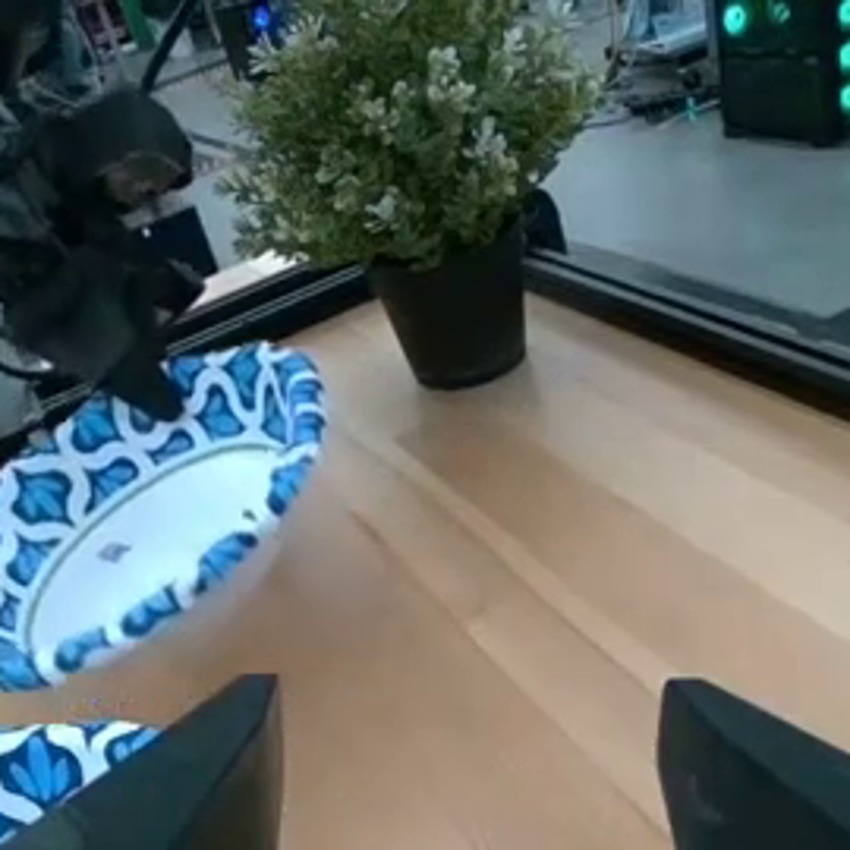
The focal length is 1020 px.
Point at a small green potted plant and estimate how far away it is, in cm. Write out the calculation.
Position in the image: (417, 102)
Edges: (240, 125), (522, 204)
Span in pixels = √((522 - 240)² + (204 - 125)²) = 293 px
Real span ≈ 13.6 cm
Distance from the camera = focal length × real span / span in pixels = 1020 × 13.6 / 293 = 47.3 cm
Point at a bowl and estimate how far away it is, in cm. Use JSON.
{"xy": [96, 543], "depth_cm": 47.2}
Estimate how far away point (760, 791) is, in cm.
8.4
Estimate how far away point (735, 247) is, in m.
2.873
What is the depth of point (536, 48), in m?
0.462
